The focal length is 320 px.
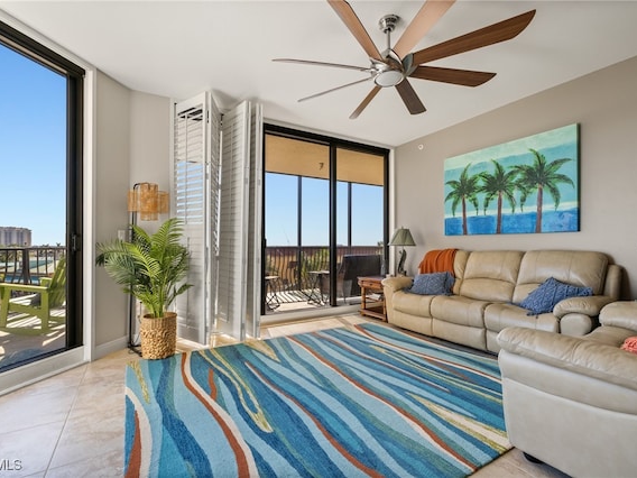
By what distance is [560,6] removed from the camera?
233 centimetres

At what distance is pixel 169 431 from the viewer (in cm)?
186

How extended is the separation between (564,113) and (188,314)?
4642mm

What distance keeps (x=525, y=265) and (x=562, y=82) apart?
1.98m

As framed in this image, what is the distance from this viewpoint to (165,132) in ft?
11.8

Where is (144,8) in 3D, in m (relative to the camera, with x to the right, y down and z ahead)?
(-1.26, -1.66, 2.21)

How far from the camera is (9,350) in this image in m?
2.49

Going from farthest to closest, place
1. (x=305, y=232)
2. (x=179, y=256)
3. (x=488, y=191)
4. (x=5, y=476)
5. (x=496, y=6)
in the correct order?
(x=305, y=232) > (x=488, y=191) > (x=179, y=256) > (x=496, y=6) > (x=5, y=476)

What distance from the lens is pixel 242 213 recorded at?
357 centimetres

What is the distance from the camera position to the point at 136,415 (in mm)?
2012

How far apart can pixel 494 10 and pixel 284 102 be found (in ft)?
7.33

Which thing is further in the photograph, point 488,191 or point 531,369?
point 488,191

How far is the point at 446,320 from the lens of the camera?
359 centimetres

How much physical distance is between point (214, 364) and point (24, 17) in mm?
3175

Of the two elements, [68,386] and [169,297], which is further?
[169,297]

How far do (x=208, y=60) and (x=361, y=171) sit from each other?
3.56 meters

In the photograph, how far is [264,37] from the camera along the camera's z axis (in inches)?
102

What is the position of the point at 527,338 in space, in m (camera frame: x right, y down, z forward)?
(1.00, 0.48, 1.57)

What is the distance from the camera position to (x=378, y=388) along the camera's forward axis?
2477mm

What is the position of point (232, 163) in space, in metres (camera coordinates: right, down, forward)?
(-1.05, -0.91, 3.77)

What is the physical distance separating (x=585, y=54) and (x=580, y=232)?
1.68m

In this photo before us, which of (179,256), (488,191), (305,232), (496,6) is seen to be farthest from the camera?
(305,232)

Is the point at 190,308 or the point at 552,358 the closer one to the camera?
the point at 552,358
